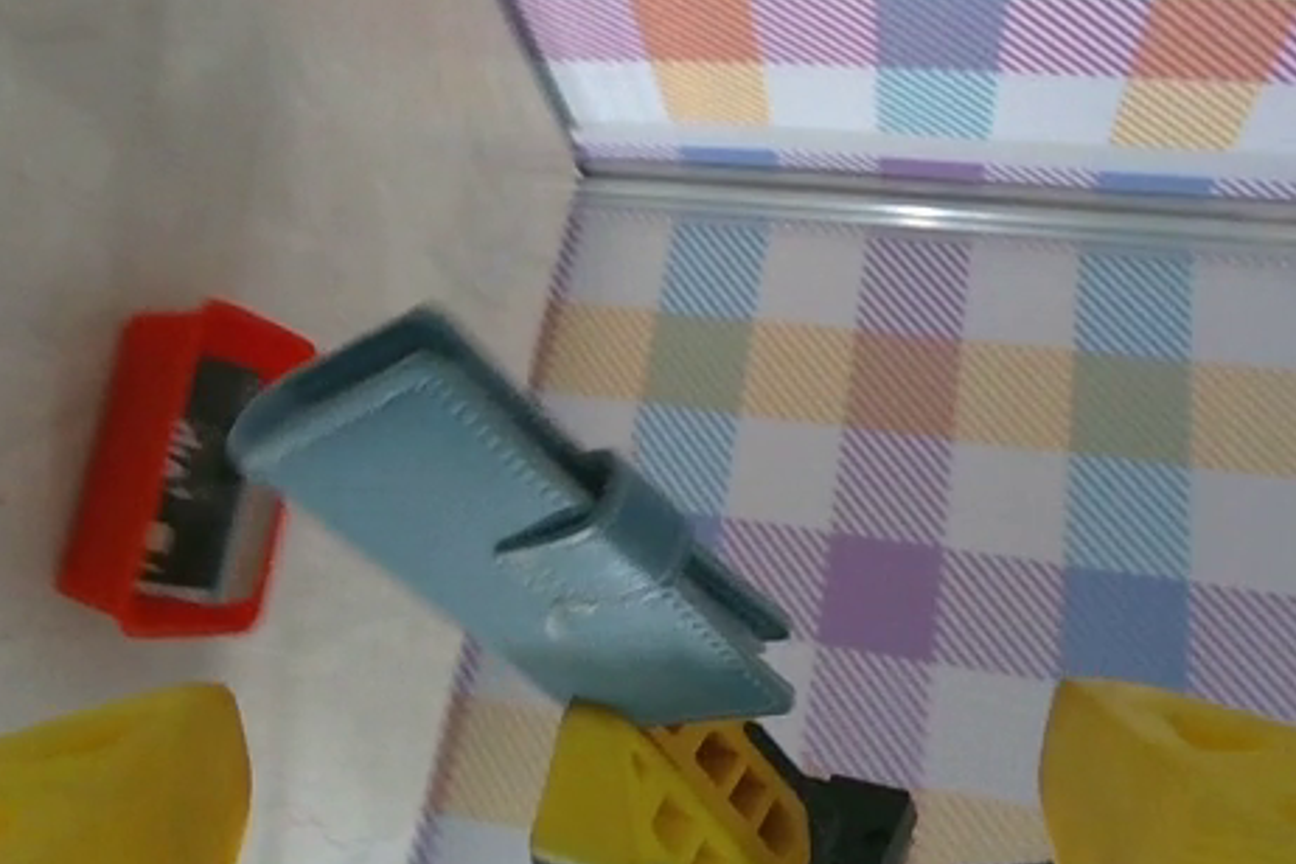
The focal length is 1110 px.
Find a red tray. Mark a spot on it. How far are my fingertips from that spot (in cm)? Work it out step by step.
Where the fingertips would meet: at (632, 726), depth ~ 9.3 cm
Red tray: at (136, 587), depth ~ 42.5 cm
Forward = object depth - fingertip depth = 42.5 - 9.3 = 33.2 cm
Right of the fingertips ~ -19.0 cm
Down from the fingertips ~ 7.3 cm
Total distance = sqrt(forward**2 + right**2 + down**2) = sqrt(33.2**2 + (-19.0)**2 + 7.3**2) = 38.9 cm
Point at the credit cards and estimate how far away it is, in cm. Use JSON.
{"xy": [192, 469], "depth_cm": 44.4}
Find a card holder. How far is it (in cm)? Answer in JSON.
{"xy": [503, 531], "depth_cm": 17.6}
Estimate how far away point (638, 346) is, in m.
0.983
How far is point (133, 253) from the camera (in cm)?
44.7
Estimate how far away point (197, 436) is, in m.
0.446
